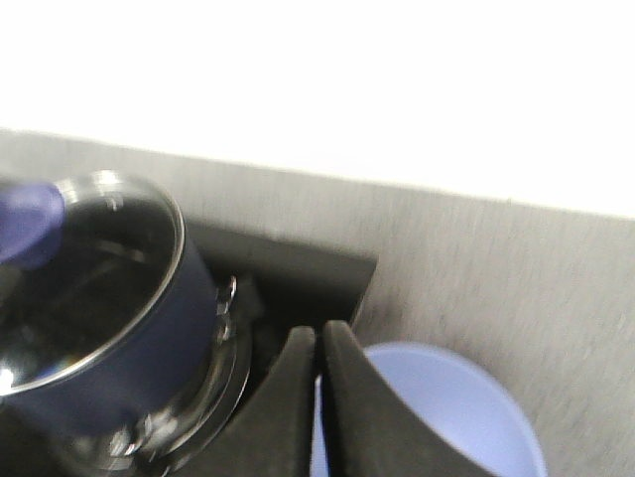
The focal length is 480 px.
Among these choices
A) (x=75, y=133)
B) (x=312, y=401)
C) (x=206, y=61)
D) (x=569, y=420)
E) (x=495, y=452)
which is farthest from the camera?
(x=75, y=133)

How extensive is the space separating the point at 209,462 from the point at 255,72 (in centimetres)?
48.1

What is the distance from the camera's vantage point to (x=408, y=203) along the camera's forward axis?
511mm

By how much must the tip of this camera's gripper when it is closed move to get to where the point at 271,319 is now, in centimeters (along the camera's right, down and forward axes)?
(-4.6, 5.1, 32.5)

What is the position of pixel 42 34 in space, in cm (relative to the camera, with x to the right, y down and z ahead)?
(-33.4, -23.1, 58.5)

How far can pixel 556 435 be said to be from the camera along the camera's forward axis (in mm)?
335

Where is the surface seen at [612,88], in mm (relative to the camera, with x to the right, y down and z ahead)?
(225, -107, 379)

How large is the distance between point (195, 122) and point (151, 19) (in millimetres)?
129

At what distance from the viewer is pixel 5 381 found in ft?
0.888

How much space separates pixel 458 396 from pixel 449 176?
0.263m

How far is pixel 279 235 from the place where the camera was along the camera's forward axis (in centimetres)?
51.6

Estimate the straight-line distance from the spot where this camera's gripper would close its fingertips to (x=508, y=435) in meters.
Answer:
0.214

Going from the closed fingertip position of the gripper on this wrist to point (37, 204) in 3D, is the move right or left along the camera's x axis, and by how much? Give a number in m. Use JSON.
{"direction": "left", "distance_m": 0.173}

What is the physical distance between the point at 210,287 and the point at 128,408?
0.104 metres

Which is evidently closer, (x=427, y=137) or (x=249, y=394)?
(x=249, y=394)

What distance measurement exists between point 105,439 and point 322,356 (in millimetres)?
342

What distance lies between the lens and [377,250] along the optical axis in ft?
1.563

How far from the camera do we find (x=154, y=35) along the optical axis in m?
0.518

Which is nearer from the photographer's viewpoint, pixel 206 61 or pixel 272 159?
pixel 206 61

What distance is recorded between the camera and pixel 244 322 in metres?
0.414

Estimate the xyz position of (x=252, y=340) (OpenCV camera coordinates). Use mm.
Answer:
(-61, 99, 430)

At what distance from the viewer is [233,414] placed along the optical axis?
15.01 inches

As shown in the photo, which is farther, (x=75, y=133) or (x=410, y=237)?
(x=75, y=133)

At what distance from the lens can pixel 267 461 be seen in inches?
2.49

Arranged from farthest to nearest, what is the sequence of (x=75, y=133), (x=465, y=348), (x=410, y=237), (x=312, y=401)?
(x=75, y=133) → (x=410, y=237) → (x=465, y=348) → (x=312, y=401)

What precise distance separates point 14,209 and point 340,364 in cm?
28.3

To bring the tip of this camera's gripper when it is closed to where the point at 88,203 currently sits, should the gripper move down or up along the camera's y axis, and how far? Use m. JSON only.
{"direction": "up", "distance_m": 0.050}
